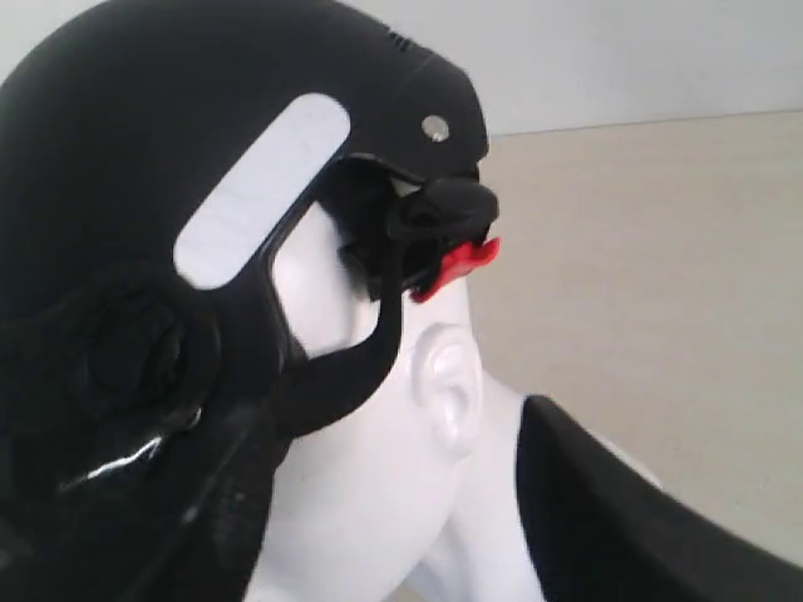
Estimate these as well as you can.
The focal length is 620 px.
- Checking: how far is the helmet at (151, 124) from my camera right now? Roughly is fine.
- 182 millimeters.
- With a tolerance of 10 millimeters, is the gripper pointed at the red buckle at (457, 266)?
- Nope.
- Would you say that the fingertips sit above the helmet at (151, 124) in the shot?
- Nope.
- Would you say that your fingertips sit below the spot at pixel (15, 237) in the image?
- Yep.
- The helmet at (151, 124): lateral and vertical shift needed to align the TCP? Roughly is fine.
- 71 millimeters left and 49 millimeters up.
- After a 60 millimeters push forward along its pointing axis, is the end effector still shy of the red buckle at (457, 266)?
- Yep.
